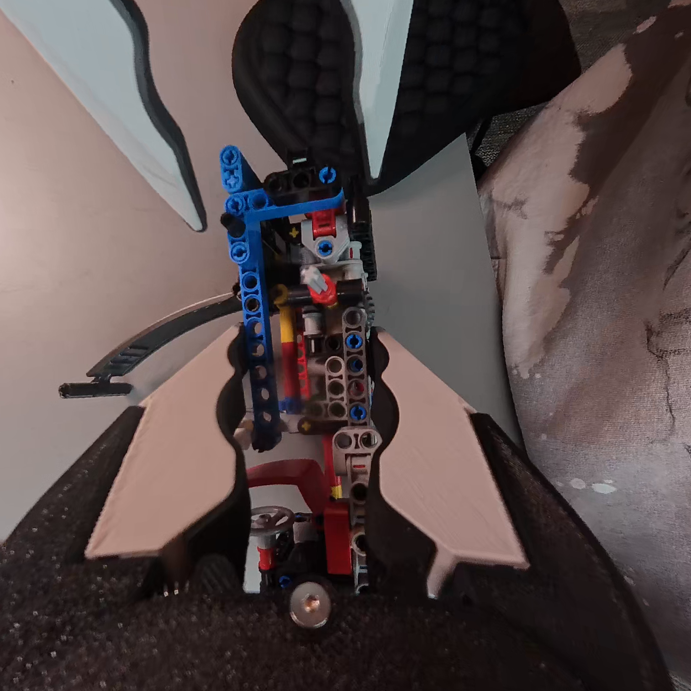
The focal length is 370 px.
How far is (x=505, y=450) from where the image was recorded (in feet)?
0.277

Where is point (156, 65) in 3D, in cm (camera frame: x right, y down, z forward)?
(-11.1, -16.1, 21.4)

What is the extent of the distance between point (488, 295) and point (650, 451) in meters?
0.118

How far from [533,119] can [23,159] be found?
319 mm

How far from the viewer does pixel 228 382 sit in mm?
98

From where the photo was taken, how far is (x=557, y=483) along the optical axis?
221 mm

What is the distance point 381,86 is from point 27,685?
5.19 inches

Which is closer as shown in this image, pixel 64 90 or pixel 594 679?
pixel 594 679

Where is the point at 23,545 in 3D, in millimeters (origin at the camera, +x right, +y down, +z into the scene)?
(-55, 34, 55)

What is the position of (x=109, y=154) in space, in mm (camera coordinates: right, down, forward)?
(-135, -108, 203)

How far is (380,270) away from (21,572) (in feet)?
0.705

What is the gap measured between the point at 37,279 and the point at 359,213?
18.6 centimetres

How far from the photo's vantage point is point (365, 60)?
0.093 meters

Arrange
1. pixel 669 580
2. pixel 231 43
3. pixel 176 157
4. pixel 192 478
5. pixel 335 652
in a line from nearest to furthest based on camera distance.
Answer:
pixel 335 652 < pixel 192 478 < pixel 176 157 < pixel 669 580 < pixel 231 43

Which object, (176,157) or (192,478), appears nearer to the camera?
(192,478)

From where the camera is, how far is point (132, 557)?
0.056m

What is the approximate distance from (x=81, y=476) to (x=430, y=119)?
24.8 centimetres

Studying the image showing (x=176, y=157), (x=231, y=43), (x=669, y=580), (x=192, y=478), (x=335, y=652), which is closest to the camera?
(x=335, y=652)

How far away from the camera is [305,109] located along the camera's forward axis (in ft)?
0.702

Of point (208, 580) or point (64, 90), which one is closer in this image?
point (208, 580)

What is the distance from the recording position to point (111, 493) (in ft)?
0.215

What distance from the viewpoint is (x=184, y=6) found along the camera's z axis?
0.724ft

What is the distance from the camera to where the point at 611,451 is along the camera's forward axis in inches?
7.54
